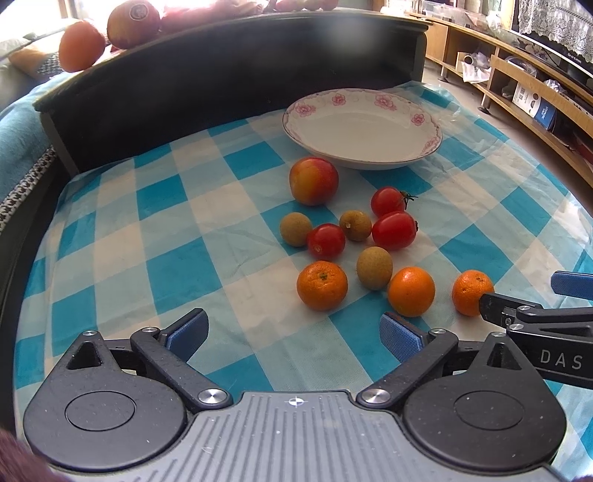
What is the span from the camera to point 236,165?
286 mm

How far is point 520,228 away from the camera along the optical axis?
8.18 inches

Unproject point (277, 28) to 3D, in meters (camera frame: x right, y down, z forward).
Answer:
(-0.024, -0.285, 0.273)

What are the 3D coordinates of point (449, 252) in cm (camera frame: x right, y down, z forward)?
(12.5, 0.2, 20.3)

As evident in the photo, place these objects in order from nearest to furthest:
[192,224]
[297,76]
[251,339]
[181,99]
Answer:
[251,339]
[192,224]
[181,99]
[297,76]

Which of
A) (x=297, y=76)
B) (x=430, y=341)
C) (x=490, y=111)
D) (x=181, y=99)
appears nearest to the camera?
(x=430, y=341)

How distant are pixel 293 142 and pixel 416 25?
29.0cm

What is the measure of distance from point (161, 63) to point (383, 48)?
0.323 metres

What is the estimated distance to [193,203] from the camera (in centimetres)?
25.2

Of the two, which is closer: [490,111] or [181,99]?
[181,99]

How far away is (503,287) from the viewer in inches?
6.97

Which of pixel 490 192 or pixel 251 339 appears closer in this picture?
pixel 251 339

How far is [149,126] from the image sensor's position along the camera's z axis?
1.050 ft

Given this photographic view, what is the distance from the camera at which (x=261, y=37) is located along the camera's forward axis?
10.94 inches

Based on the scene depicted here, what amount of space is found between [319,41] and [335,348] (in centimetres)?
37.4

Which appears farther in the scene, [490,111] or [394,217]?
[490,111]

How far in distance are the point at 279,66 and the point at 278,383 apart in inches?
14.45

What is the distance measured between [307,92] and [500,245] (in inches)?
12.66

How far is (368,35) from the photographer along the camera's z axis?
1.008 ft

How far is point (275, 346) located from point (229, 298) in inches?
1.90

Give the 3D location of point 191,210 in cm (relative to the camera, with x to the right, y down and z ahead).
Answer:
(-9.8, -3.7, 24.6)

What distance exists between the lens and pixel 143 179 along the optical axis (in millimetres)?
284

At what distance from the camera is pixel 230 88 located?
318 mm
